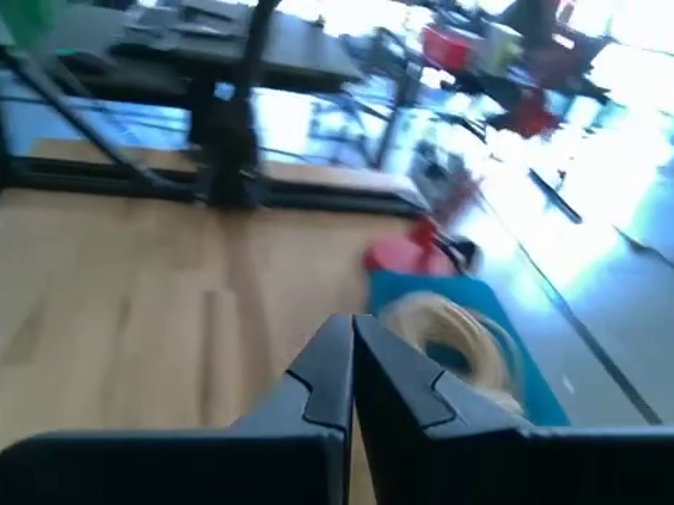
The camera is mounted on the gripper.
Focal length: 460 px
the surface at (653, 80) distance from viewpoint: 446.5 centimeters.
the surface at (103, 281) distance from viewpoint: 59.8 centimeters.
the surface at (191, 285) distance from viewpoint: 63.0 centimeters.
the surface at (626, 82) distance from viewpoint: 439.5 centimeters.
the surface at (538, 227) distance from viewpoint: 293.0 centimeters.
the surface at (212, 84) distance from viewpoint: 104.2 centimeters.
